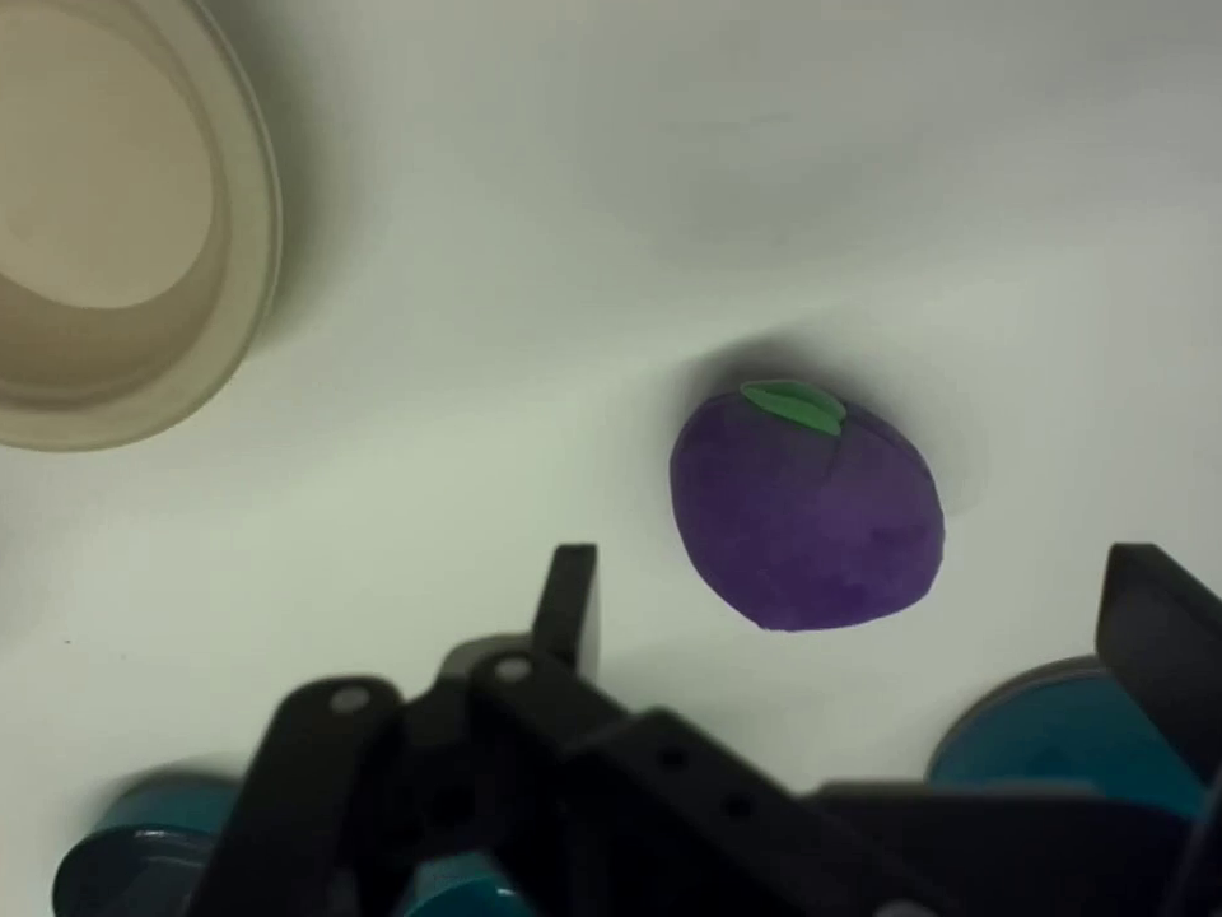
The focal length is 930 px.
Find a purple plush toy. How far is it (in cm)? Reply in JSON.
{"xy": [802, 485], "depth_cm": 25.3}
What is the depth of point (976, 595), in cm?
32.8
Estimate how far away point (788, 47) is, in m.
0.26
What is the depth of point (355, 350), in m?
0.30
